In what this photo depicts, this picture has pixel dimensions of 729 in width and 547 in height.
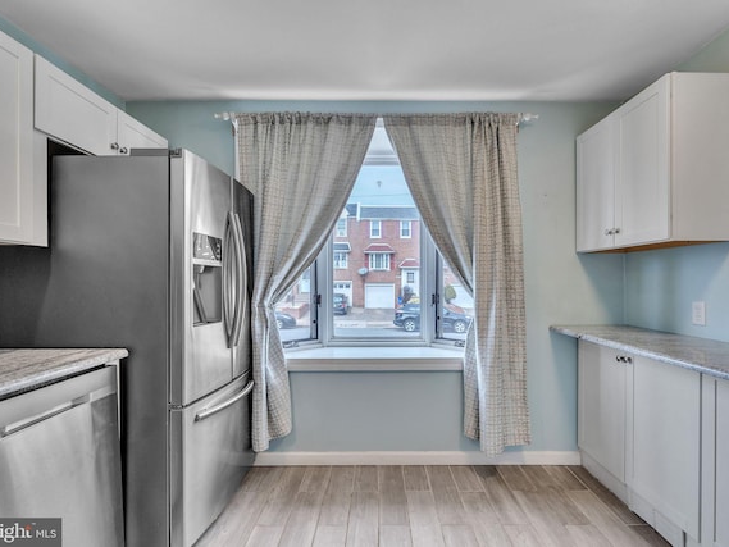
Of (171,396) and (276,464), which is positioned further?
(276,464)

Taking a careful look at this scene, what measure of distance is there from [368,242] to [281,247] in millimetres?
676

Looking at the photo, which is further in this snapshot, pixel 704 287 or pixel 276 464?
pixel 276 464

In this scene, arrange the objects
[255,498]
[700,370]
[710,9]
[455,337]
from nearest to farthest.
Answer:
[700,370] < [710,9] < [255,498] < [455,337]

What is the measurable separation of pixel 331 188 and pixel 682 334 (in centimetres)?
222

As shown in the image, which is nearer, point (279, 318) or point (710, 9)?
point (710, 9)

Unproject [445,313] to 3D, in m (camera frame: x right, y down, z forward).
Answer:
(0.60, 0.29, 2.94)

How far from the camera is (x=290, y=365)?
267 cm

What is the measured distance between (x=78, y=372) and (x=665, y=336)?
109 inches

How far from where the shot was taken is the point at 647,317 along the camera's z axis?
2450 mm

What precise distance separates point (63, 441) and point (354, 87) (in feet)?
7.48

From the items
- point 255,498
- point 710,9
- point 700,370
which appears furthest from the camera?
point 255,498

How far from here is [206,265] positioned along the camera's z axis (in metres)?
1.98

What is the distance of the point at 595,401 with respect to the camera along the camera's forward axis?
2.39 meters

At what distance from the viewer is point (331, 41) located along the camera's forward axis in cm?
204

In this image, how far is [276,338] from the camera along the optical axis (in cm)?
259

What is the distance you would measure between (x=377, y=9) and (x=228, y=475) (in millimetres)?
2420

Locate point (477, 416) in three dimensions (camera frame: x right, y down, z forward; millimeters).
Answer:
(734, 930, 2569)

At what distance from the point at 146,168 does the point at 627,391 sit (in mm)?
2565

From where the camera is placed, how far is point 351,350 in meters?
2.88

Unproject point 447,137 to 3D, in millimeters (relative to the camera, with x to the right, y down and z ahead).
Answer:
(544, -881, 2583)

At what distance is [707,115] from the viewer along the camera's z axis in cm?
184

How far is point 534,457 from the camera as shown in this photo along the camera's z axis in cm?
265
